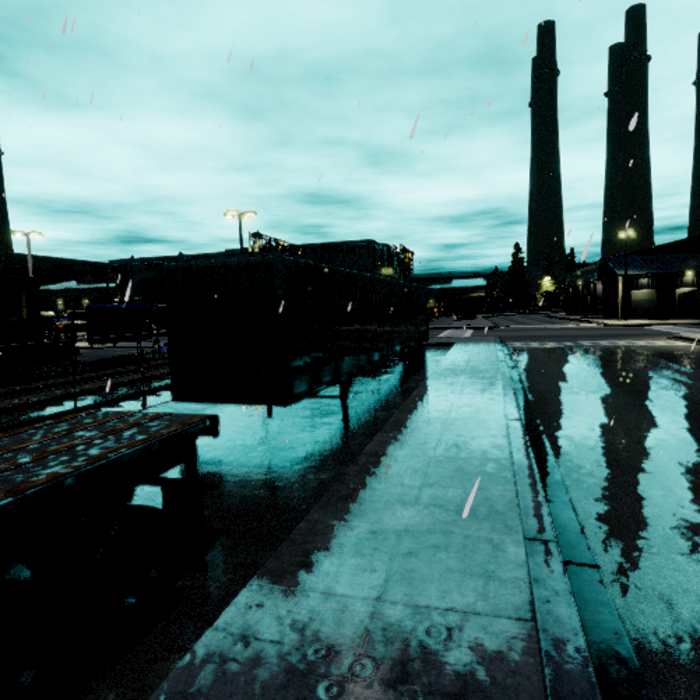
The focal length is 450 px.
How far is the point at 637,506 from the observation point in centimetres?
581

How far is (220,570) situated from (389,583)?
88.6 inches

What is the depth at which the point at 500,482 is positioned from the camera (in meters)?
6.18

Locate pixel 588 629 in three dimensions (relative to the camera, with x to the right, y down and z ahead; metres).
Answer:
(1.97, 2.30, 3.63)

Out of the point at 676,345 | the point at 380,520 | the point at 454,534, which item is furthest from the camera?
the point at 676,345

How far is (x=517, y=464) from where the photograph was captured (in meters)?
6.76

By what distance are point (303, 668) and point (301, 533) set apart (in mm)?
1927

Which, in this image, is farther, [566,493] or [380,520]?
[566,493]

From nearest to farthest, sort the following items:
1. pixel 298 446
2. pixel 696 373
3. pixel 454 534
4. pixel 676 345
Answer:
pixel 454 534, pixel 298 446, pixel 696 373, pixel 676 345

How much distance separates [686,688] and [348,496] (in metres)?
3.79

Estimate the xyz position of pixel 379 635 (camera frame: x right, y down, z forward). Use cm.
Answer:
(24, 218, 348)

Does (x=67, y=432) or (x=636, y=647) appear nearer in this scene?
(x=636, y=647)

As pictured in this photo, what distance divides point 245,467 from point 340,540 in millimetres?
4261

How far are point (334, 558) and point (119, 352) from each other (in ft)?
107

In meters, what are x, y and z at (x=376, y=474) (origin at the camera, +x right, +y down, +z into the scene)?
(0.42, 1.88, 6.75)

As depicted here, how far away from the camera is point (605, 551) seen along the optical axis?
4.84 meters

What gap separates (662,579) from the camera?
4297 mm

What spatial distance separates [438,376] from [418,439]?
24.6 ft

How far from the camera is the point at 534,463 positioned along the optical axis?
22.3 feet

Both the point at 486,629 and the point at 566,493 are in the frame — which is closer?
the point at 486,629

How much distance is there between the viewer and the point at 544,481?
6.62 metres

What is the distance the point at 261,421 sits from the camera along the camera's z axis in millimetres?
12286

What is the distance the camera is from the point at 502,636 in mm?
3363
